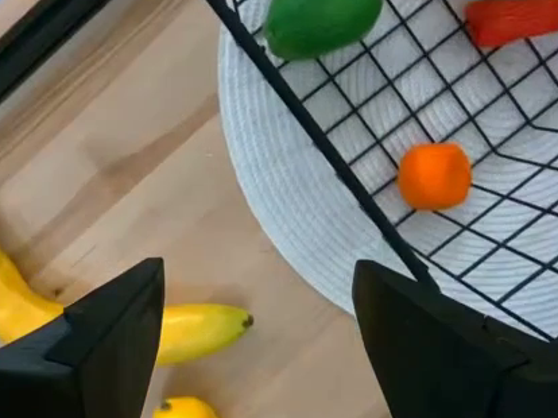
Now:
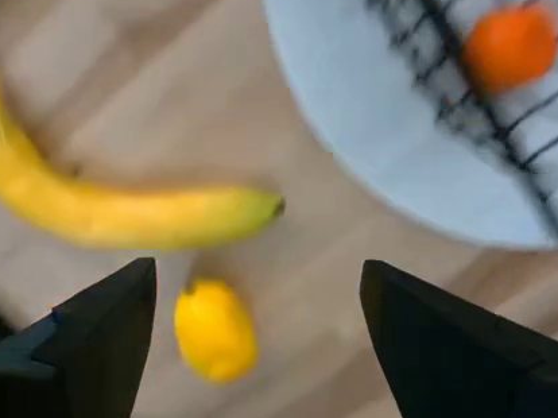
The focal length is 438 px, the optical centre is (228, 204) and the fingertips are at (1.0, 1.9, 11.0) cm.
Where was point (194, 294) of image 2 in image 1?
[170, 409]
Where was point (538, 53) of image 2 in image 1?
[457, 184]
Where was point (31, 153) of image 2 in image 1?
[15, 277]
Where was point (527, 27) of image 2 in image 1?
[445, 163]
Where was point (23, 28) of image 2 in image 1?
[14, 168]
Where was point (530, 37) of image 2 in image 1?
[448, 171]
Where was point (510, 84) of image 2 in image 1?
[433, 209]
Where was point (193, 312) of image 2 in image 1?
out of view
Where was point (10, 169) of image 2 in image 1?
out of view
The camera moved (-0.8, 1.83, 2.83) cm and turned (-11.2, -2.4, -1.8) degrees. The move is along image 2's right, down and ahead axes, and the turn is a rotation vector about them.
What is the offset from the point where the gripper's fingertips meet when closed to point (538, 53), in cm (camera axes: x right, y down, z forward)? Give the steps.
Same point in image 1: (457, 184)
Lens distortion: small
With the camera's turn undone = (457, 184) rotated by (11.2, 2.4, 1.8) degrees = (490, 103)
Shift in y = 103 - 53 = 50 px
Pixels from centre = 103 - 204 = -101 px
Depth = (focal length * move down - pixels from centre * move ahead) / shift = (438 * 1.83 - (-101) * 2.83) / 50 = (801.54 - (-285.83)) / 50 = 1087.37 / 50 = 21.7 cm
Right of the camera ≈ 15.6 cm
Down from the camera ≈ -7.7 cm
From the fingertips = (right, down, depth) - fingertips = (15.6, -7.7, 21.7) - (1.0, 1.9, 11.0) = (14.6, -9.6, 10.7) cm
Would closing now pinch that exact spot? no
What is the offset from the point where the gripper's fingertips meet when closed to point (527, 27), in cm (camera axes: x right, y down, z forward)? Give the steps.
Same point in image 1: (445, 163)
Lens distortion: small
With the camera's turn undone = (445, 163) rotated by (11.2, 2.4, 1.8) degrees = (480, 80)
Shift in y = 80 - 27 = 53 px
Pixels from centre = 80 - 204 = -124 px
Depth = (focal length * move down - pixels from centre * move ahead) / shift = (438 * 1.83 - (-124) * 2.83) / 53 = (801.54 - (-350.92)) / 53 = 1152.46 / 53 = 21.7 cm
Right of the camera ≈ 15.1 cm
Down from the camera ≈ -8.9 cm
From the fingertips = (right, down, depth) - fingertips = (15.1, -8.9, 21.7) - (1.0, 1.9, 11.0) = (14.1, -10.8, 10.7) cm
Would closing now pinch that exact spot? no
